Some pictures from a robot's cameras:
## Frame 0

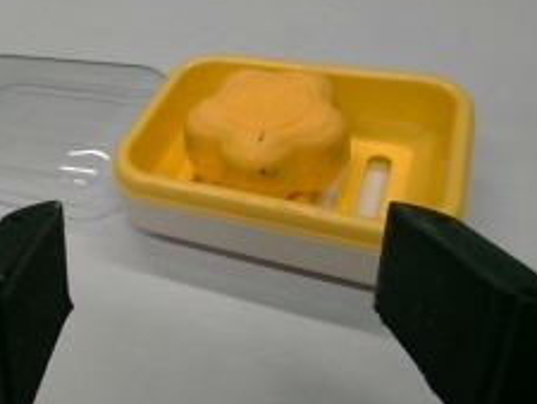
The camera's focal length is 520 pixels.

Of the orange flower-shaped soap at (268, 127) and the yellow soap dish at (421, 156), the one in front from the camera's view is the orange flower-shaped soap.
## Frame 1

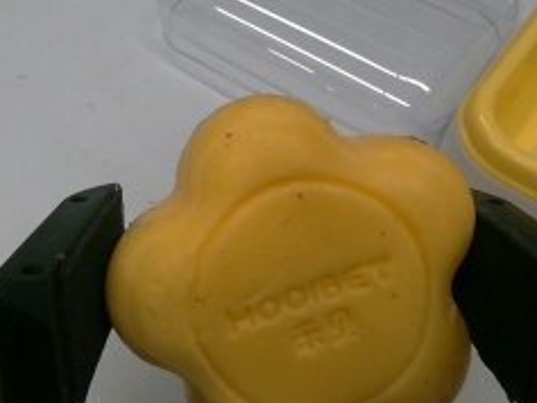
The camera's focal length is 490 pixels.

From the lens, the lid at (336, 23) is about 215 millimeters away.
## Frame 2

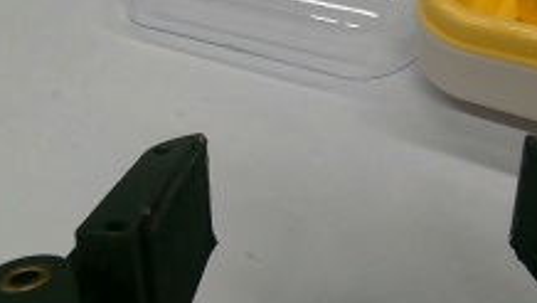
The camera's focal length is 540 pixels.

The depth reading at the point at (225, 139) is 176 millimeters.
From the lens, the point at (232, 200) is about 160 millimeters away.
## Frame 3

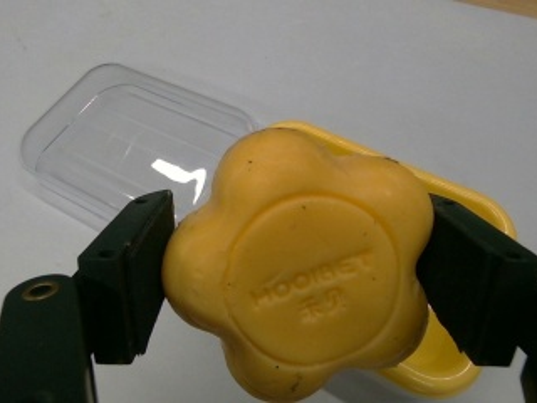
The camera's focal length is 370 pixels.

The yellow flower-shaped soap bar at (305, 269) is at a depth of 71 millimeters.
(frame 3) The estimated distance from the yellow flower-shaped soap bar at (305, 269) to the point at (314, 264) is 2 millimeters.
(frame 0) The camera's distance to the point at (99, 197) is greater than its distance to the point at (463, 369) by 152 millimeters.
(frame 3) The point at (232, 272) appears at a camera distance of 70 millimeters.
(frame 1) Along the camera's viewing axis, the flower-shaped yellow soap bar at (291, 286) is 70 millimeters out.
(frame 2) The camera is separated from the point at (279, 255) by 146 millimeters.
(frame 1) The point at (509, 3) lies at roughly 222 millimeters from the camera.
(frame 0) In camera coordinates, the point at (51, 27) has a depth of 354 millimeters.
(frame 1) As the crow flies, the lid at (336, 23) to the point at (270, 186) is 167 millimeters.
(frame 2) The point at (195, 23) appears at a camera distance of 217 millimeters.
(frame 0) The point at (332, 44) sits 320 millimeters from the camera.
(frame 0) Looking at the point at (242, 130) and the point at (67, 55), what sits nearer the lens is the point at (242, 130).
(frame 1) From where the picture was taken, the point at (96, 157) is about 180 millimeters away.
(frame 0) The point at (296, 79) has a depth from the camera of 214 millimeters.
